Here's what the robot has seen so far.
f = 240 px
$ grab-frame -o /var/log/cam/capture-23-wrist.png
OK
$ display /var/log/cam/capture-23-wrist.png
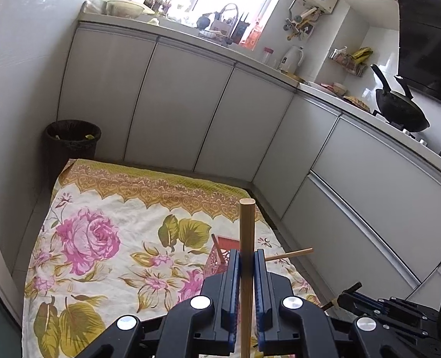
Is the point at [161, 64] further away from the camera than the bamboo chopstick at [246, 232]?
Yes
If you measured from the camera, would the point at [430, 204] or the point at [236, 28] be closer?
The point at [430, 204]
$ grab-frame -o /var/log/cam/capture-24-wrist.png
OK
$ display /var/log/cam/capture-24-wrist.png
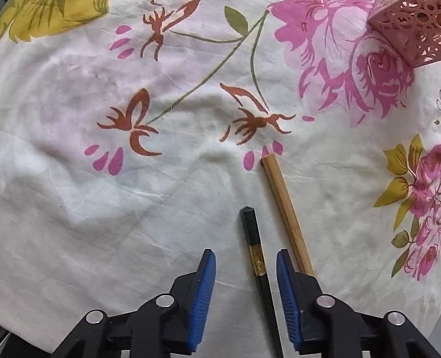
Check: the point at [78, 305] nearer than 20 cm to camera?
Yes
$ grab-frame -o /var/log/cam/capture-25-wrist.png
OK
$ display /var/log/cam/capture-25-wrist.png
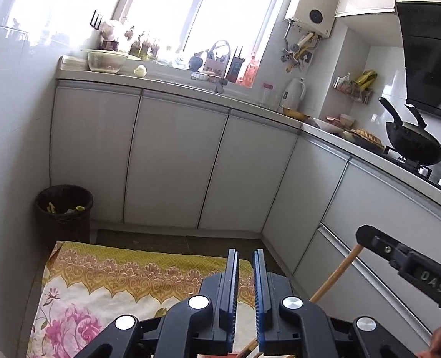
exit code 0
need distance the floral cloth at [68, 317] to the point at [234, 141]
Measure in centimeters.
96.3 cm
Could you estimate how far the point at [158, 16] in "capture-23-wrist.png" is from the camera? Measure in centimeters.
126.7 cm
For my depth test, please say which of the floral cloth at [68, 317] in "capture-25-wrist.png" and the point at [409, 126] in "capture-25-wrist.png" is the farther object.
The point at [409, 126] in "capture-25-wrist.png"
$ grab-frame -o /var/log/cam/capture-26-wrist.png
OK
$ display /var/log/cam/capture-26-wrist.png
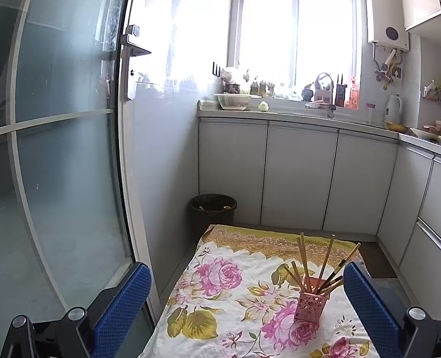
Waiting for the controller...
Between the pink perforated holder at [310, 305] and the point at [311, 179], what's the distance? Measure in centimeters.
92.7 cm
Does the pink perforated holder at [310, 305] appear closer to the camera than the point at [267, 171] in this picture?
Yes
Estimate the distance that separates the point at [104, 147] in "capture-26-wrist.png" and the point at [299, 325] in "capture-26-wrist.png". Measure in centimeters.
61.9 cm
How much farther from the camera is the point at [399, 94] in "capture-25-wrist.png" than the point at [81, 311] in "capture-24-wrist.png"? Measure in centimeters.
97.8 cm
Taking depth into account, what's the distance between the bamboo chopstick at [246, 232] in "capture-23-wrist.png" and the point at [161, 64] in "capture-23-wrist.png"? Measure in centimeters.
106.1 cm
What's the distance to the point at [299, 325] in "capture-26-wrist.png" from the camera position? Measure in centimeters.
48.8 cm
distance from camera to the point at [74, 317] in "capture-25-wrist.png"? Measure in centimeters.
37.1 cm
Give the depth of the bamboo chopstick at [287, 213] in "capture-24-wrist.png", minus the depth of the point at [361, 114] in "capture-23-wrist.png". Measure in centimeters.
-69.1 cm
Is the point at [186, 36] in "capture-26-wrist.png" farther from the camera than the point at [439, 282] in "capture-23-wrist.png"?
Yes
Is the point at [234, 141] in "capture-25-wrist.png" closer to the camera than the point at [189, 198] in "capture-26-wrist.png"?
Yes
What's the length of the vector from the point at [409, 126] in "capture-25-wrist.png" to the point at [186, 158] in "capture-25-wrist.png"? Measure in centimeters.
99.5 cm
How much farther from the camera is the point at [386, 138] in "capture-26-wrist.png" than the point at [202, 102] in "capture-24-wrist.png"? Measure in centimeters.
99.2 cm
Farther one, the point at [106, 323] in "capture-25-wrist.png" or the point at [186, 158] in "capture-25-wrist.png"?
The point at [186, 158] in "capture-25-wrist.png"
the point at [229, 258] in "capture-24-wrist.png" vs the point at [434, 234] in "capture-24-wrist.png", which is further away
The point at [434, 234] in "capture-24-wrist.png"
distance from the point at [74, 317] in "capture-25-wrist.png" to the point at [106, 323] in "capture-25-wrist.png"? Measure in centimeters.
7.6 cm
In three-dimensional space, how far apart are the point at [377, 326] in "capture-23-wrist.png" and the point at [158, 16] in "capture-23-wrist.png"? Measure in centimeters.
172.8 cm
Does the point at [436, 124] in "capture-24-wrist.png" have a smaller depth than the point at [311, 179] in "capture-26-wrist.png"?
Yes
